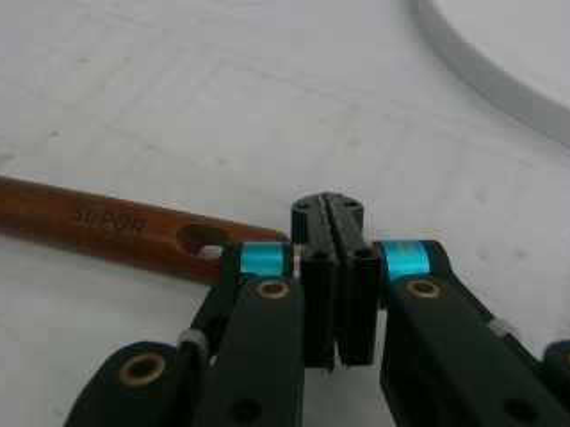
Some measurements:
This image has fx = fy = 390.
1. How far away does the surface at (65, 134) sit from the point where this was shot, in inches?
5.7 inches.
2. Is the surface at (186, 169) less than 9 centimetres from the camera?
No.
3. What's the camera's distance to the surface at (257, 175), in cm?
12.8 centimetres.
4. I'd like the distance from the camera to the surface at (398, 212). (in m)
0.117 metres.
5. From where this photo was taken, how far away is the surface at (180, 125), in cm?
14.2 centimetres.
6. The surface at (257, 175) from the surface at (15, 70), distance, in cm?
12.6 centimetres.
